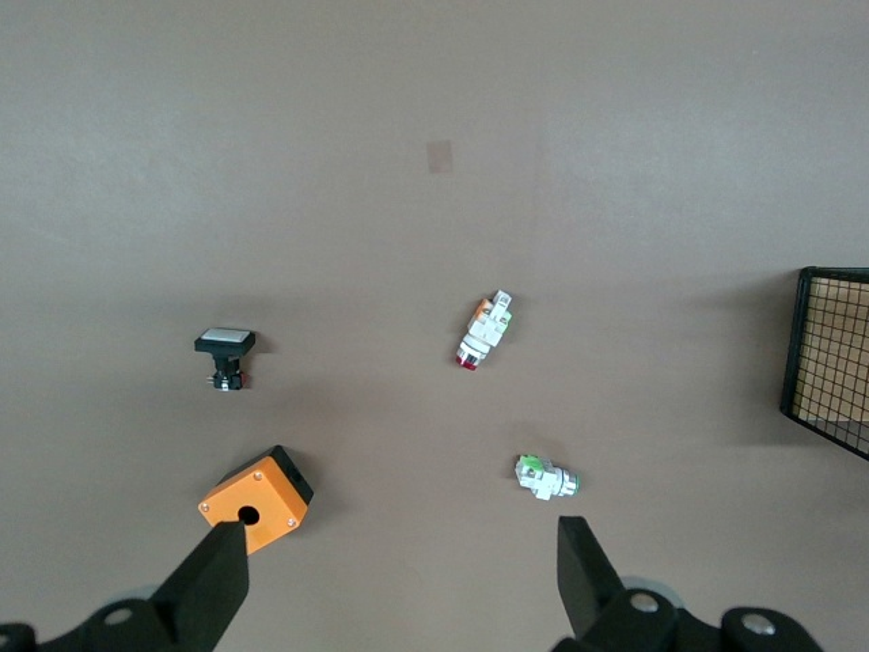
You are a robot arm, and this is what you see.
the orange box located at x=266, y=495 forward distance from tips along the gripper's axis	33.6 cm
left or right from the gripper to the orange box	left
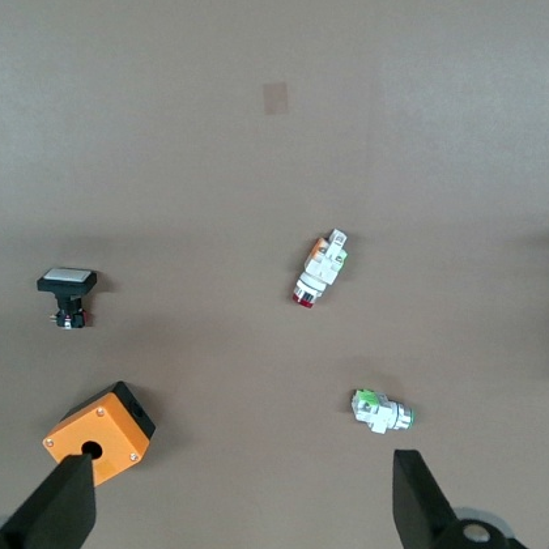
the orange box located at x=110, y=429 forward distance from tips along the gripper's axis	33.0 cm
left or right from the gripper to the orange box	left
